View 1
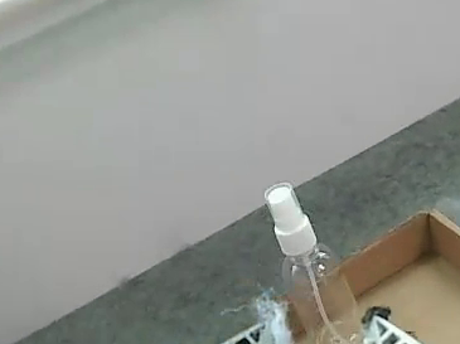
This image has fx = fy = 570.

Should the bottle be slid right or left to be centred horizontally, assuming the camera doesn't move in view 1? left
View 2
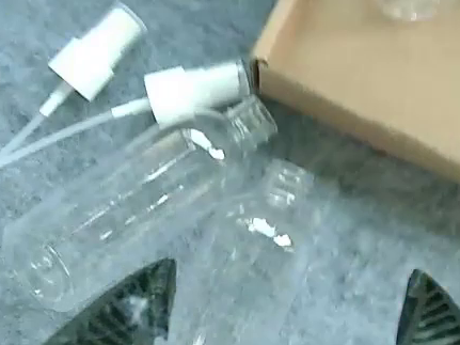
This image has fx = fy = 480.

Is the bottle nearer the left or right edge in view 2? left
